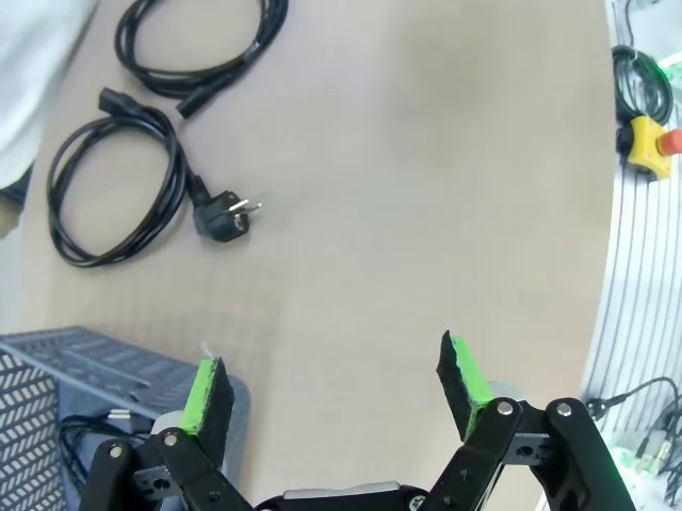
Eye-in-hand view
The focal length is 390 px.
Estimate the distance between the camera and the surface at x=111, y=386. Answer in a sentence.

Seen from the camera, the surface at x=111, y=386 lies at a depth of 20.1 centimetres.

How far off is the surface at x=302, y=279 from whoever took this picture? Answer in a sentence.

The z-distance from the camera to the surface at x=302, y=279 is 31.5 centimetres.

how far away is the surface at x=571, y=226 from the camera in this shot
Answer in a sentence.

The distance from the camera to the surface at x=571, y=226 comes out to 32.3 centimetres.

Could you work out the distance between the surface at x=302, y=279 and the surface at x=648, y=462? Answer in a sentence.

As the crow flies, the surface at x=302, y=279 to the surface at x=648, y=462 is 60.2 centimetres.

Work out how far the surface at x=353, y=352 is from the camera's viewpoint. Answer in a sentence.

The camera is separated from the surface at x=353, y=352 by 31.6 centimetres.

